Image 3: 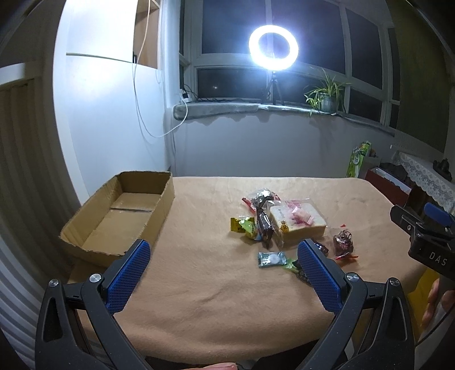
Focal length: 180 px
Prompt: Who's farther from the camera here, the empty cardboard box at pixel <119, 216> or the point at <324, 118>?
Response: It's the point at <324, 118>.

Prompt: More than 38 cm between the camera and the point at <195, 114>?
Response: yes

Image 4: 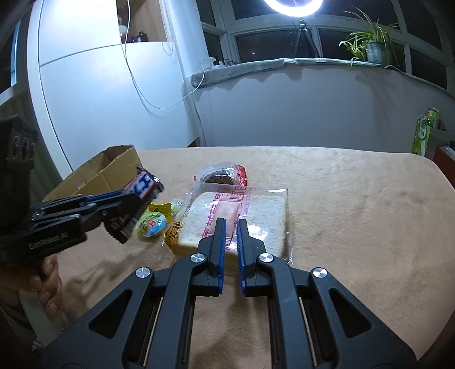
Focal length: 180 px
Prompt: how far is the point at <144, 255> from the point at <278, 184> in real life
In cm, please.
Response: Roughly 19.8 cm.

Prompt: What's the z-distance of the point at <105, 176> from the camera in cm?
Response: That's 27.6 cm.

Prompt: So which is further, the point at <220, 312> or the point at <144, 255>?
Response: My answer is the point at <144, 255>.

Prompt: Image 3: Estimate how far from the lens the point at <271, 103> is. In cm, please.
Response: 92.1 cm or so.

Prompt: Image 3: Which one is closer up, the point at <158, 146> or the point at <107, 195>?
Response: Pretty sure it's the point at <107, 195>.

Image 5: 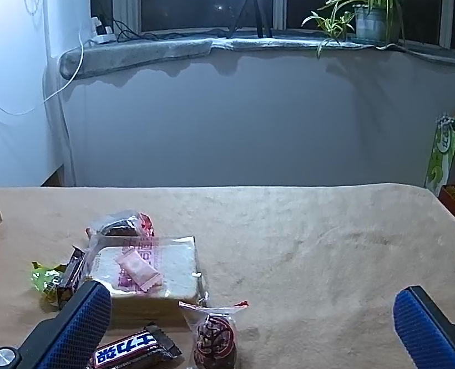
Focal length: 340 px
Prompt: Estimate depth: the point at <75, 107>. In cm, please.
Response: Depth: 87.5 cm.

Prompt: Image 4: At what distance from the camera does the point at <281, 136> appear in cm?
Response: Its depth is about 71.9 cm.

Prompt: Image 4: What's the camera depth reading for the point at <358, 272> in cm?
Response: 10.7 cm, roughly.

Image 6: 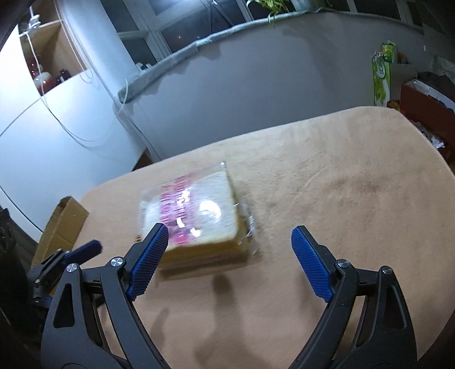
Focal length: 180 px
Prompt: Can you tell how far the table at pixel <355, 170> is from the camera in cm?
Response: Roughly 14.5 cm from the viewpoint.

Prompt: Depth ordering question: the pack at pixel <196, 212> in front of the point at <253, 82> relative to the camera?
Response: yes

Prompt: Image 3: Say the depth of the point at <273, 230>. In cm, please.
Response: 27.5 cm from the camera.

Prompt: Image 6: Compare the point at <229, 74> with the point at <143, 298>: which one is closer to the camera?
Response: The point at <143, 298>, it seems.

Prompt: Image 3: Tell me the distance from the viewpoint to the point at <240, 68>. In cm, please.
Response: 130.1 cm or so.

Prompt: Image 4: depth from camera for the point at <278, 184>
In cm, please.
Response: Around 24.0 cm.

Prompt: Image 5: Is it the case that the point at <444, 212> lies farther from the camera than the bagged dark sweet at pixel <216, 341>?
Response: yes

